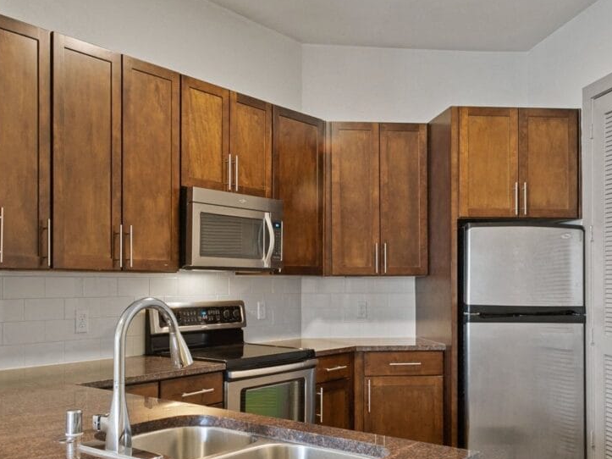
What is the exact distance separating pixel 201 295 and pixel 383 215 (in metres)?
1.32

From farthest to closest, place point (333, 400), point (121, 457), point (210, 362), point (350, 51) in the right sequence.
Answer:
1. point (350, 51)
2. point (333, 400)
3. point (210, 362)
4. point (121, 457)

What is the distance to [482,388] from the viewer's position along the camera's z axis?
3.95 meters

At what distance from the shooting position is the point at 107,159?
117 inches

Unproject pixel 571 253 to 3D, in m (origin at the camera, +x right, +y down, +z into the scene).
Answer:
(1.59, 0.15, 4.06)

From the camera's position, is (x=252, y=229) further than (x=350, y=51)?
No

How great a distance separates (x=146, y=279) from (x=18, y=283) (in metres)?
0.73

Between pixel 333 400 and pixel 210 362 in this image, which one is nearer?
pixel 210 362

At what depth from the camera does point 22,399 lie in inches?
77.6

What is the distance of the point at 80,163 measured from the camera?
285 centimetres

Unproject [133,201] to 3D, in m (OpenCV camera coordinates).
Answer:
(-0.79, -0.13, 3.08)

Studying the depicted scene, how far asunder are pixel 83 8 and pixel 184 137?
2.60 ft

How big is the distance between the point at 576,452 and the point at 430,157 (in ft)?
6.73

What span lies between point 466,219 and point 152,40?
2.09 meters

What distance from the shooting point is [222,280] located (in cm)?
404

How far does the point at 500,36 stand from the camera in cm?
465

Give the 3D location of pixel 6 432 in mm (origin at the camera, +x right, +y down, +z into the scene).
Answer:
(-713, 482, 1536)

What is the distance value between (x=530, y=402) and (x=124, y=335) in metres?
3.20

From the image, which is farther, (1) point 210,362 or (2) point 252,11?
(2) point 252,11

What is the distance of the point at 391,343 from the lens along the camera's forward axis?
425 cm

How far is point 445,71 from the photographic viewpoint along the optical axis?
489cm

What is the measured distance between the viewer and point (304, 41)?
474 cm

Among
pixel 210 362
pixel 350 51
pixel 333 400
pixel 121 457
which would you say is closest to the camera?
pixel 121 457
